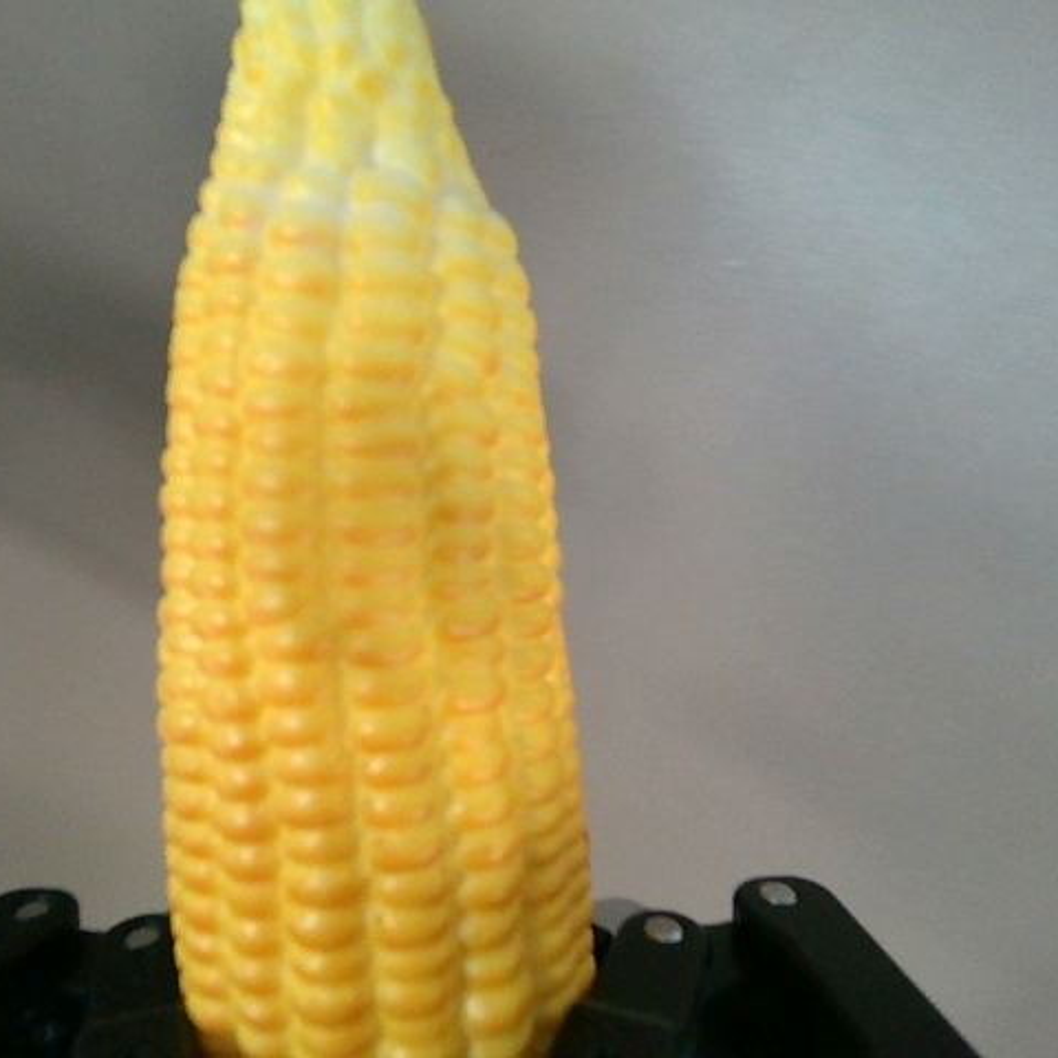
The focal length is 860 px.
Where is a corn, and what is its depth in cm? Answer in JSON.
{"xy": [375, 814], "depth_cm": 8.9}
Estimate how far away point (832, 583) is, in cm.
30.7
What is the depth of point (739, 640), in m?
0.322
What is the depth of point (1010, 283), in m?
0.256
